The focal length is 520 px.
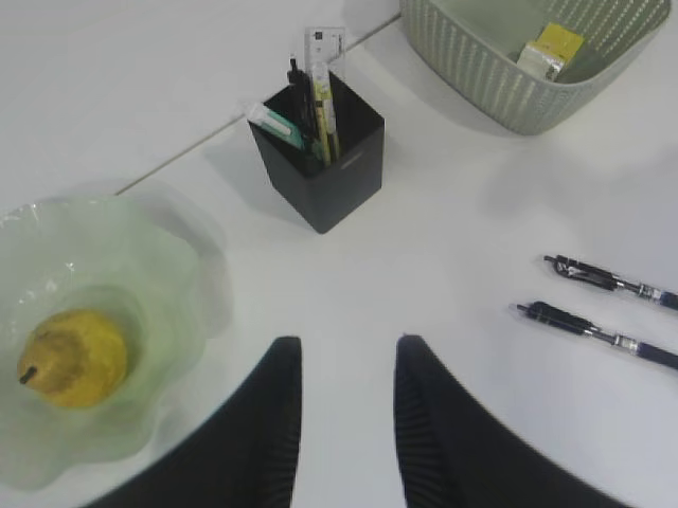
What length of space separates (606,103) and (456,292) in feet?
0.78

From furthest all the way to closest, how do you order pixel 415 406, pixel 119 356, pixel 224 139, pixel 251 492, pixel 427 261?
pixel 224 139 > pixel 427 261 > pixel 119 356 > pixel 415 406 > pixel 251 492

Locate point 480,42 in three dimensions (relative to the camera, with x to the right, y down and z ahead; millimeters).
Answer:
(110, -152, 412)

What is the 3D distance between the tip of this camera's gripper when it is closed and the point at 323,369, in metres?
0.30

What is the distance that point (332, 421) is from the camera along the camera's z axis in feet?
1.30

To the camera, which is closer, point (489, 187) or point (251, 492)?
point (251, 492)

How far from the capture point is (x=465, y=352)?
410 mm

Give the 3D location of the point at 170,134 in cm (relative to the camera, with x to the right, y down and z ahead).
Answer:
(-16.3, -9.8, 50.4)

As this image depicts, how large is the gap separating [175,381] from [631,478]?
34.4cm

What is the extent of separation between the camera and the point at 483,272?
0.43 m

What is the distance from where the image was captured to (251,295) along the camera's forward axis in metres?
0.44

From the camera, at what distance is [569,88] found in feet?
1.28

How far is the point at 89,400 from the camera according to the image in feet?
1.23

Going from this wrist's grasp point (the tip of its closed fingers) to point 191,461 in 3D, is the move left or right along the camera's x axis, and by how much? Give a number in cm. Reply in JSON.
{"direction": "left", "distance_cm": 2.3}

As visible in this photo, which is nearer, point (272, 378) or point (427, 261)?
point (272, 378)

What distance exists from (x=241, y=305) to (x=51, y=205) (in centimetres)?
17.1

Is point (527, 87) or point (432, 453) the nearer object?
point (432, 453)

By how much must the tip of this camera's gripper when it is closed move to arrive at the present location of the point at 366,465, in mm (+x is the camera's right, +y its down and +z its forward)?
(17, 136, 265)

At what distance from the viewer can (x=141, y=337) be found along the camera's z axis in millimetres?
427

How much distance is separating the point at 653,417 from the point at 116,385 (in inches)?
15.69

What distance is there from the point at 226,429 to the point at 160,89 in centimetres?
50.5

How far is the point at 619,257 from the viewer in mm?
432

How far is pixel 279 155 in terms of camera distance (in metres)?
0.38

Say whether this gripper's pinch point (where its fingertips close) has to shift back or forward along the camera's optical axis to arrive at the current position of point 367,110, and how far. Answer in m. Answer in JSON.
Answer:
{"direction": "forward", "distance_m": 0.269}

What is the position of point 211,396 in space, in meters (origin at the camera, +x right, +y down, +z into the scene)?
(-0.101, 0.125, 0.409)

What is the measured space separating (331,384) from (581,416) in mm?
187

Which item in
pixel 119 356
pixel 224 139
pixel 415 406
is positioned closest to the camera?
pixel 415 406
